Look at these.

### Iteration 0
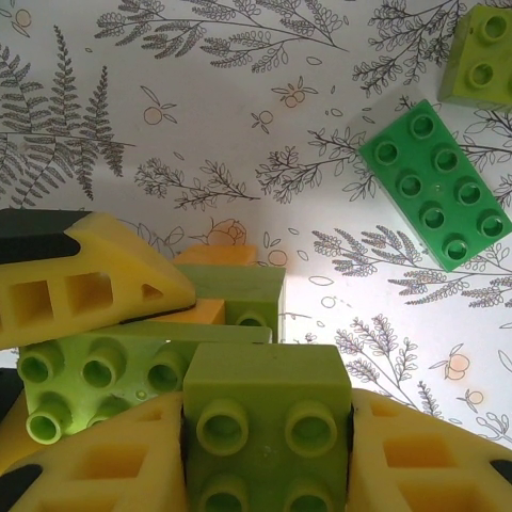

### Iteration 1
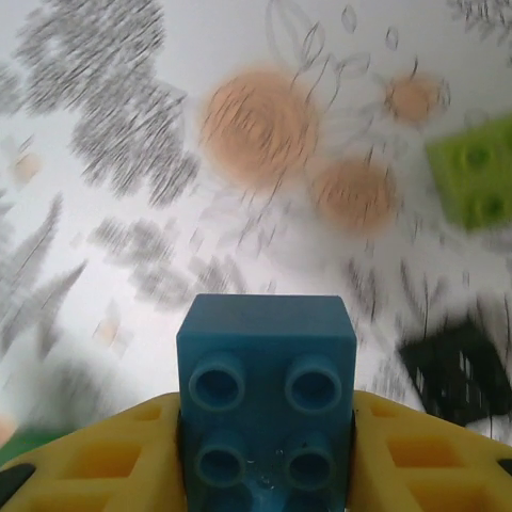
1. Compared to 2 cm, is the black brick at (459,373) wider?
yes
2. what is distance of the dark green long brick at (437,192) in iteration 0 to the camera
Looks like 16.4 cm.
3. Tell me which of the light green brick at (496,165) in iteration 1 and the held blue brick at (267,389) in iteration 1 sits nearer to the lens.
The held blue brick is nearer.
